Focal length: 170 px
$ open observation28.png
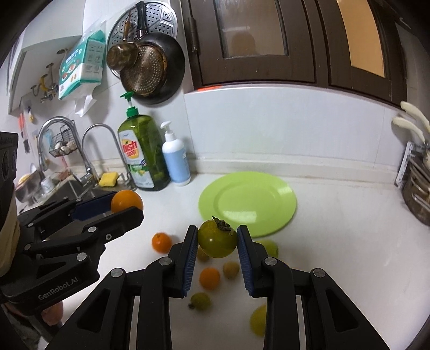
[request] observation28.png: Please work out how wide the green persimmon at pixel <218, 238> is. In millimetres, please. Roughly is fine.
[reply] 30
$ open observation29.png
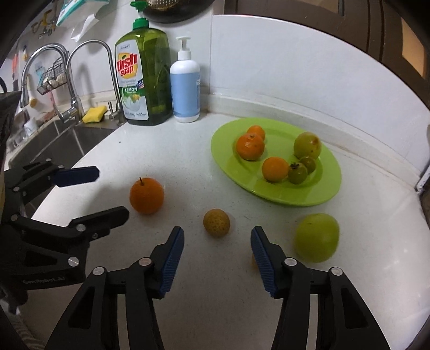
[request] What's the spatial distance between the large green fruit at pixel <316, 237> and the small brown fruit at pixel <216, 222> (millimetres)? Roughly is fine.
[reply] 94
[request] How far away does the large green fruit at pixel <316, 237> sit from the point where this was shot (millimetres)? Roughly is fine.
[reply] 122
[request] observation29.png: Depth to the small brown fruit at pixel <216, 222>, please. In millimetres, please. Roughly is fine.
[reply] 151
